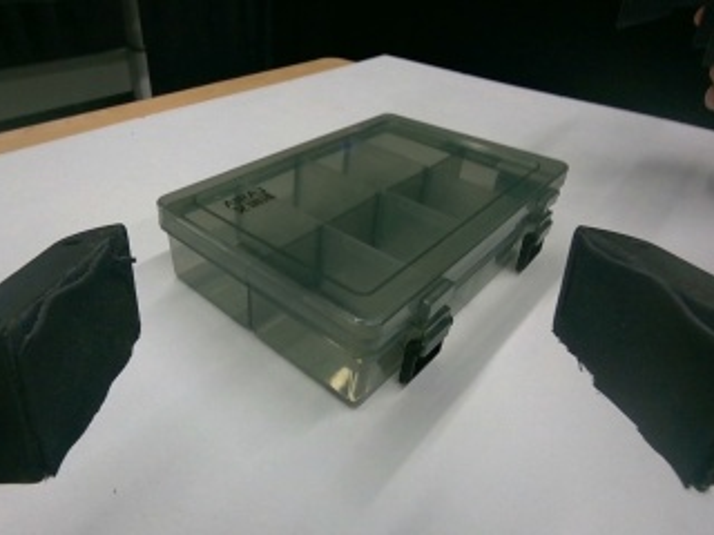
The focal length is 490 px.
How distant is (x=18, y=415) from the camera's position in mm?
60

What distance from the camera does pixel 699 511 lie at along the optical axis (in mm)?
182

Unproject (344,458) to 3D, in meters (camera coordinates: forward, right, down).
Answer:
(0.181, -0.005, 0.071)

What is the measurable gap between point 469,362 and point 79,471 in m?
0.167

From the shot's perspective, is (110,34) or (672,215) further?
(110,34)

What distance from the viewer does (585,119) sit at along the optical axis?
0.556 m

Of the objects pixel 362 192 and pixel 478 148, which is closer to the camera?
pixel 362 192

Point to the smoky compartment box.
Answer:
(364,235)

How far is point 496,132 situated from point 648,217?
0.169m

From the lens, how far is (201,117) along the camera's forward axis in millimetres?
454

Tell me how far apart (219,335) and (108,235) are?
0.146 metres

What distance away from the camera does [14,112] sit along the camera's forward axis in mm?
1408

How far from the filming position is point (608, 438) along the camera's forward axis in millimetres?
203

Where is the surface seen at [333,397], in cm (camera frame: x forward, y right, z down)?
(20.3, -1.0, 5.5)

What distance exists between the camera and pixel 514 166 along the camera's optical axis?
30.8 cm

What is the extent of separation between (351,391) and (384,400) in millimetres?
19

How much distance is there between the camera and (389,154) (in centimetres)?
31.3

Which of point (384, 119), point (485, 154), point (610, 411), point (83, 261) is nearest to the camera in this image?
point (83, 261)
